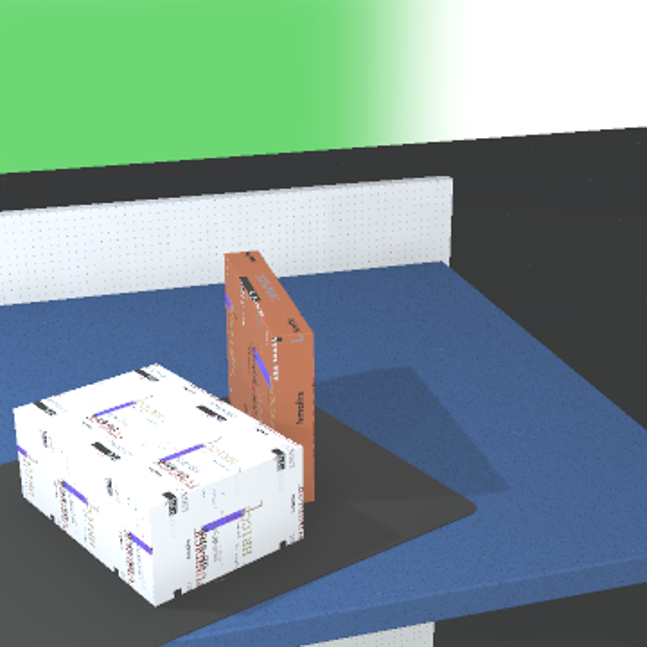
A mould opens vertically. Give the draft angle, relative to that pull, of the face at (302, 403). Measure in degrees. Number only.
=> 0
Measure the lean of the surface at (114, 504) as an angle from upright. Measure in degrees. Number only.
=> 0
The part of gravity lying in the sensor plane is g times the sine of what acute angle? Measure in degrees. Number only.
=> 68
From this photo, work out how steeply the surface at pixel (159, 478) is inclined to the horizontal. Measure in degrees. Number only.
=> 0
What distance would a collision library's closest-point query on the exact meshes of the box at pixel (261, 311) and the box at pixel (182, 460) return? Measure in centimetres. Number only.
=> 1.4
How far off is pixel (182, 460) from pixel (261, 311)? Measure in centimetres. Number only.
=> 16.6
